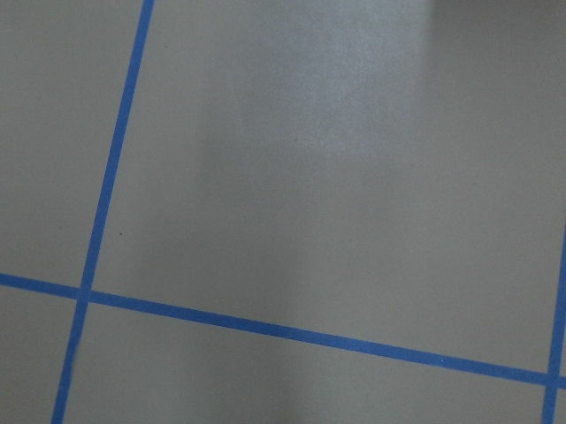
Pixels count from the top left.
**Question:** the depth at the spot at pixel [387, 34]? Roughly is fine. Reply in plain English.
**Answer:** The camera is separated from the spot at pixel [387, 34] by 37cm.

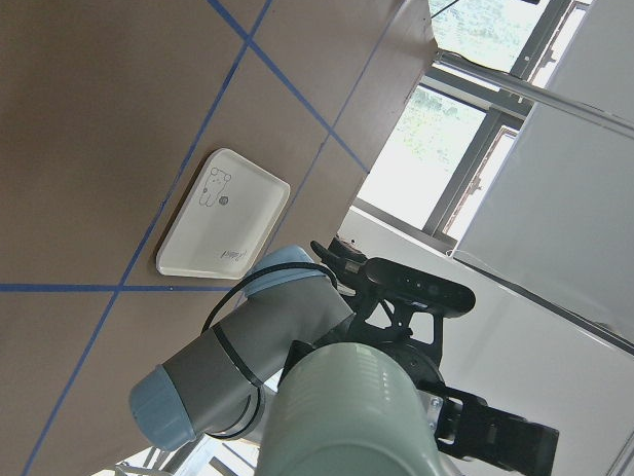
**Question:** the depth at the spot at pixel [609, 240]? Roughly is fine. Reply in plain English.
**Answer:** The camera is separated from the spot at pixel [609, 240] by 229cm.

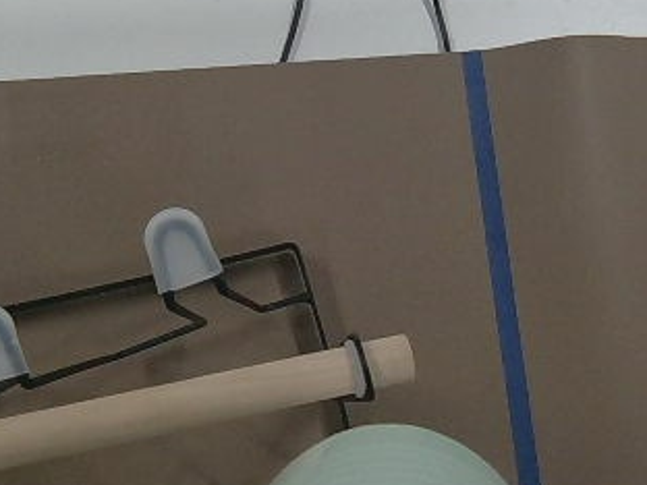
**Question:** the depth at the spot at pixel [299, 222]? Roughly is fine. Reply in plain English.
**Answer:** The camera is separated from the spot at pixel [299, 222] by 47cm.

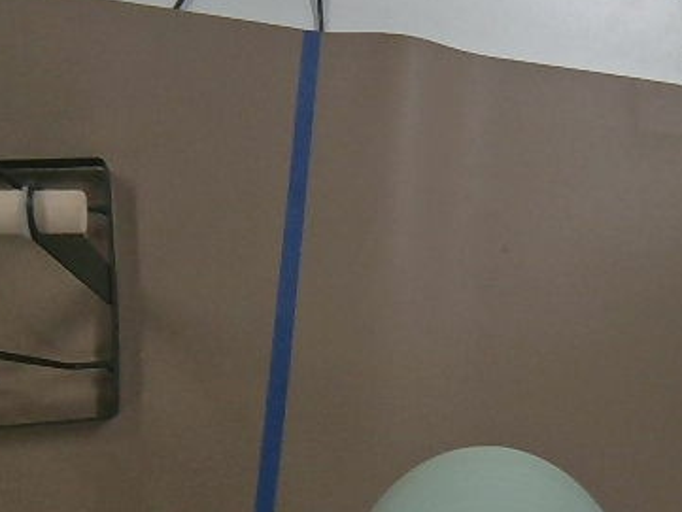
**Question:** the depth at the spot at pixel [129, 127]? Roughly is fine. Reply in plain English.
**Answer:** The camera is separated from the spot at pixel [129, 127] by 48cm.

